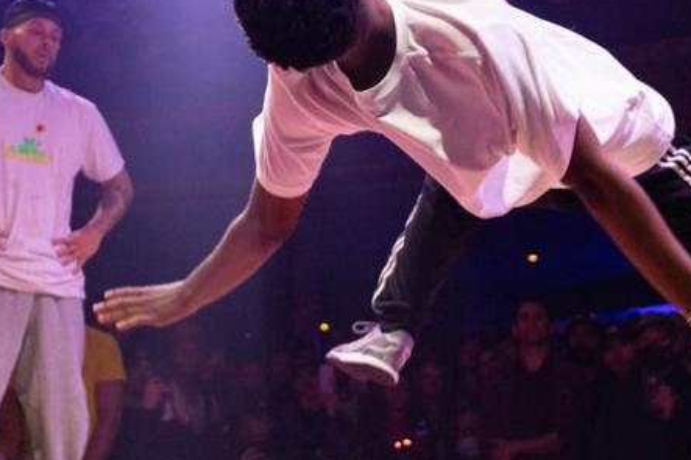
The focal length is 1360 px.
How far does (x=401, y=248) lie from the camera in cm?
291

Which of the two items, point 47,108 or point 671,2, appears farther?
point 671,2

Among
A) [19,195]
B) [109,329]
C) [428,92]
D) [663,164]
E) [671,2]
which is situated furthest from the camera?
[671,2]

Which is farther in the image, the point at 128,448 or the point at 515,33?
the point at 128,448

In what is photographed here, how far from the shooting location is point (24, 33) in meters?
4.49

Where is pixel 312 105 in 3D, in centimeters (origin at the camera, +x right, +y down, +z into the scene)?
(-6, -22, 235)

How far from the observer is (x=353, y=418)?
7.20m

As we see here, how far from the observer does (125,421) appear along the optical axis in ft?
22.5

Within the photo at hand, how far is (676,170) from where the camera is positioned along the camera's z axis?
2.57m

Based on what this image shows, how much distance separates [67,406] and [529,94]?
2.70m

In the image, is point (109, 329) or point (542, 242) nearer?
point (109, 329)

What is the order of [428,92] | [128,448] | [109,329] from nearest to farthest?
[428,92], [128,448], [109,329]

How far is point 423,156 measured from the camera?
2244mm

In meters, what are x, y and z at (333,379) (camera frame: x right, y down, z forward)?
(-0.07, 0.83, 7.51)

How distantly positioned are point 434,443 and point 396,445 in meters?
0.26

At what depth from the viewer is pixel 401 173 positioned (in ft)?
33.1

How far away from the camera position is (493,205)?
234 centimetres

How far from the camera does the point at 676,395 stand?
5.85 metres

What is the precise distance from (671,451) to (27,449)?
2.86 metres

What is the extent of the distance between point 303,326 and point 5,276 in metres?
6.22

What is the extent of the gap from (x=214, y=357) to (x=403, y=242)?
5.05 m

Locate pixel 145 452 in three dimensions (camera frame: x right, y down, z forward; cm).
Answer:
(-101, 113, 681)

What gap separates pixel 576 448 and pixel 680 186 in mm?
3743
